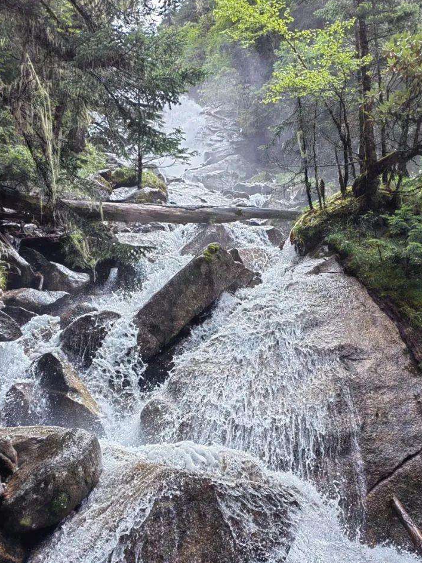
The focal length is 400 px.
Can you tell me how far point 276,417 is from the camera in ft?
19.9

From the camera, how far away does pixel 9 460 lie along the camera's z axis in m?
4.38

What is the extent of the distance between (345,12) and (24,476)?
11.7 m

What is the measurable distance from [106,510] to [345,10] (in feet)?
38.0

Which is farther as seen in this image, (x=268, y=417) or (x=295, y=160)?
(x=295, y=160)

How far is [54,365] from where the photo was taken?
7560mm

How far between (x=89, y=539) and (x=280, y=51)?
12713 mm

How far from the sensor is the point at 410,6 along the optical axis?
33.1ft

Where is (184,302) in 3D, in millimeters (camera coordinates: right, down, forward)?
(-602, 529, 8861)

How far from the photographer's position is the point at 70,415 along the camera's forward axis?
23.4ft

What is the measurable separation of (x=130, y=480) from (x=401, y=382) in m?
4.19

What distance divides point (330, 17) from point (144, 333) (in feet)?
28.8

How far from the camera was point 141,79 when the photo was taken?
6.45 meters

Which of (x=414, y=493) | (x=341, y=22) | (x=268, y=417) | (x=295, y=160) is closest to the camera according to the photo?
(x=414, y=493)

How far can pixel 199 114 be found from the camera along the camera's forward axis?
1826 inches

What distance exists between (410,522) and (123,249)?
7056 mm

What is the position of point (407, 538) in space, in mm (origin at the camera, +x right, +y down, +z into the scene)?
(2470, 3257, 4780)

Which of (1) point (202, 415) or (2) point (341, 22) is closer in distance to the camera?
(1) point (202, 415)

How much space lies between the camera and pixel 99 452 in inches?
193

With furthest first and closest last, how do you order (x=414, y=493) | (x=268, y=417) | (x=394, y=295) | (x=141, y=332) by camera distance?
1. (x=141, y=332)
2. (x=394, y=295)
3. (x=268, y=417)
4. (x=414, y=493)

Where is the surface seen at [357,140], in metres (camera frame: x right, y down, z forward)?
(5.88, -5.54, 16.98)

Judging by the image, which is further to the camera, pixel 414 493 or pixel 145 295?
pixel 145 295

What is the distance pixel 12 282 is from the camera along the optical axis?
10.2 metres
